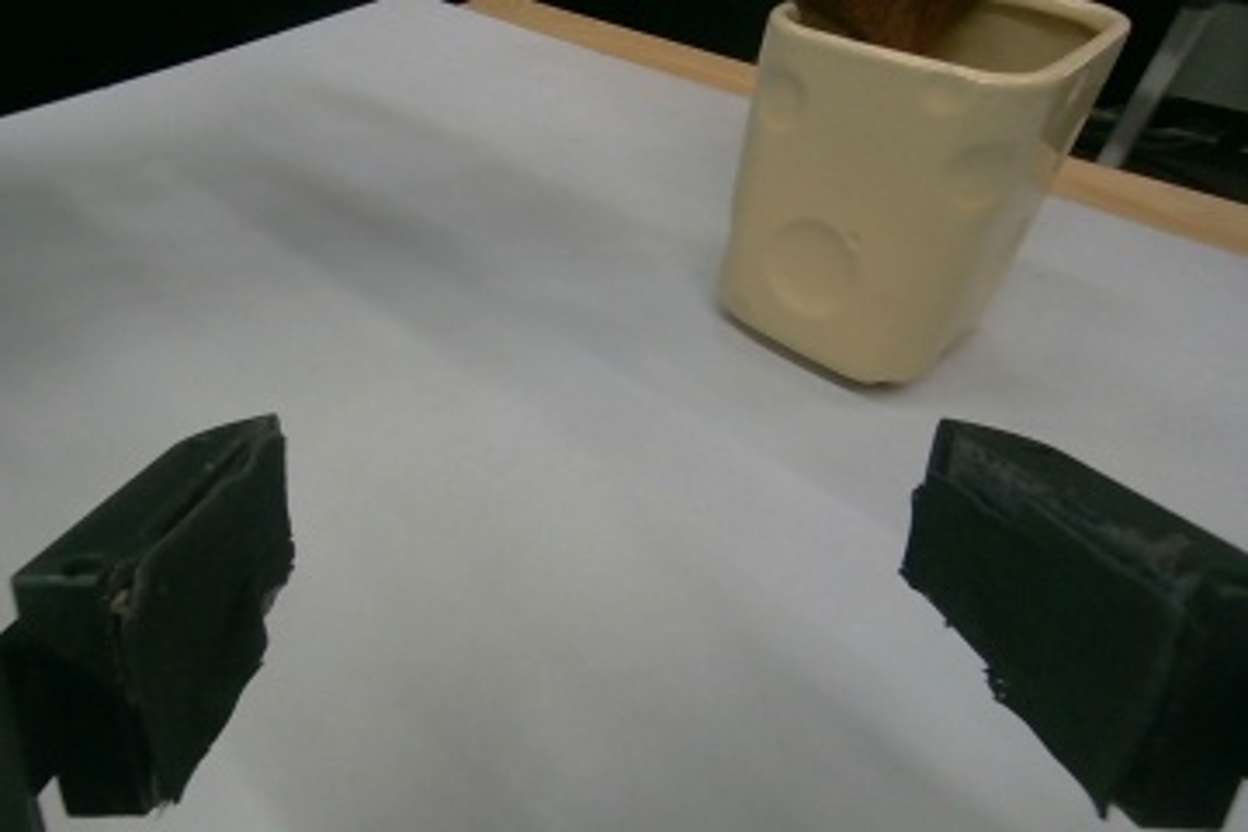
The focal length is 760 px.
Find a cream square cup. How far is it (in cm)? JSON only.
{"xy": [903, 147], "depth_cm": 20.3}
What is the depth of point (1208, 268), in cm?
31.2
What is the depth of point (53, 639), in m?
0.061
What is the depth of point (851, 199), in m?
0.221
